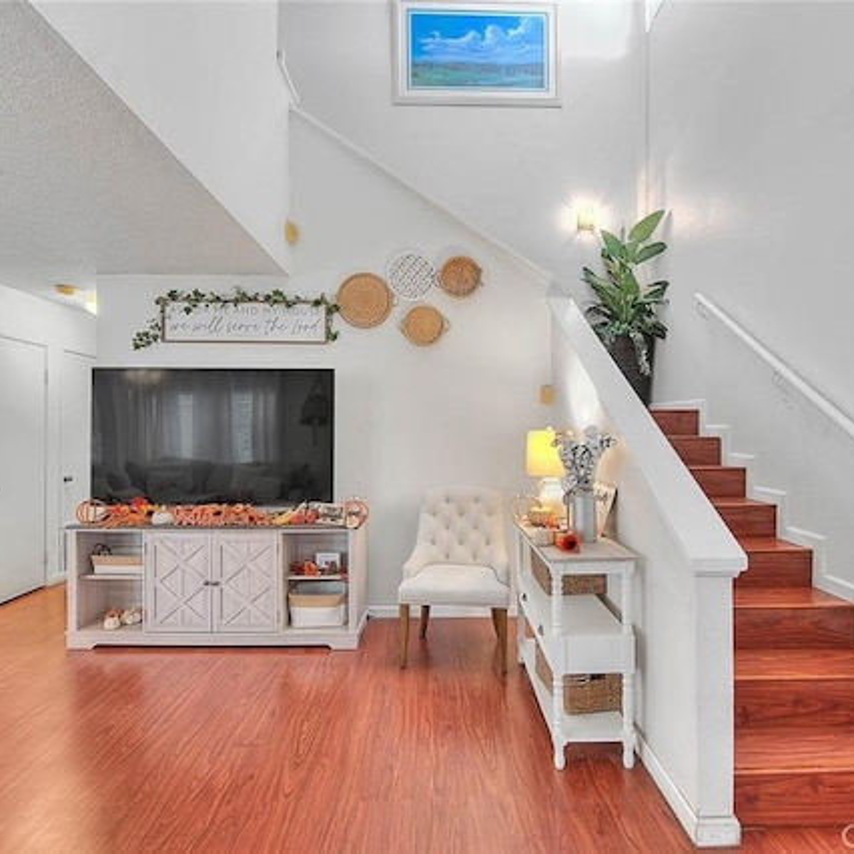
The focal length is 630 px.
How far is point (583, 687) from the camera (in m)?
2.70
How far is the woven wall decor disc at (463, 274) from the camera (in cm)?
456.6
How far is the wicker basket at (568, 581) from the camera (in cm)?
312.7
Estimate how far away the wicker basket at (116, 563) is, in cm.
406.2
